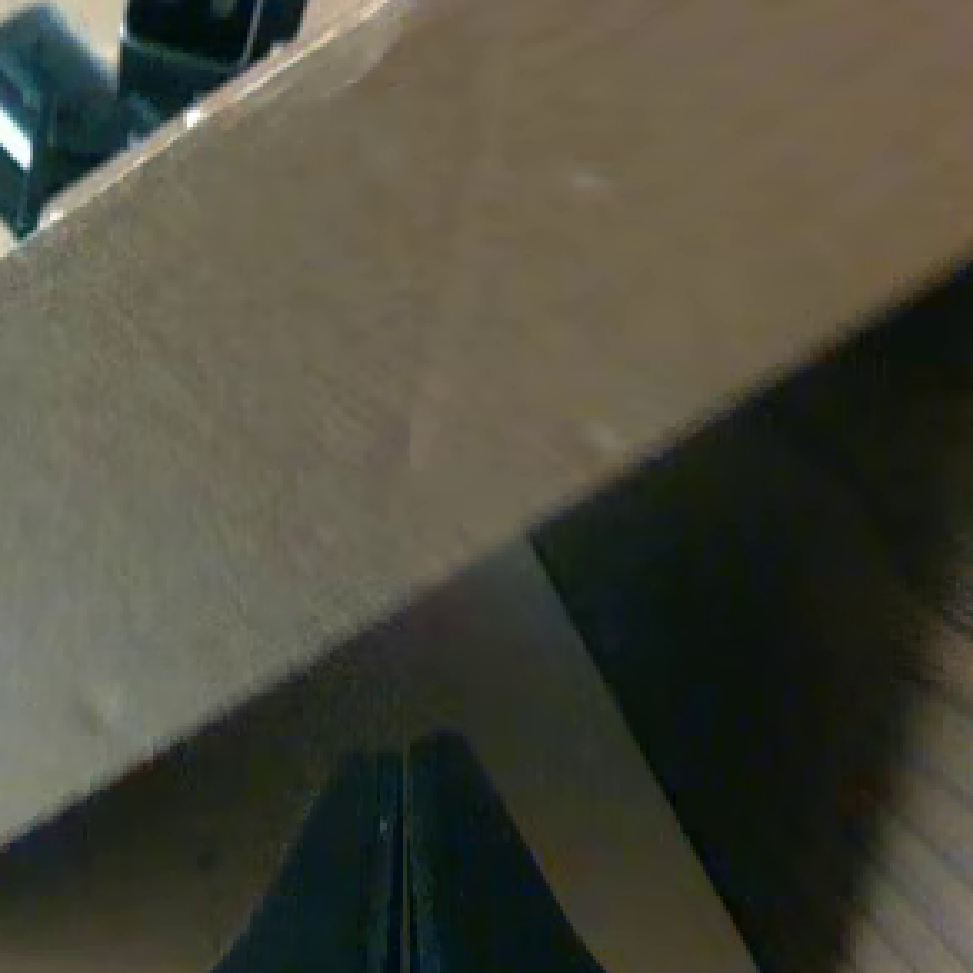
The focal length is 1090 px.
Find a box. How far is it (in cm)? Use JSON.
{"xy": [724, 98], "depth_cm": 7.2}
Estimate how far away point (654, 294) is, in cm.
7.7
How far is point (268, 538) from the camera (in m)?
0.080
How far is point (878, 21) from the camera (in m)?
0.071
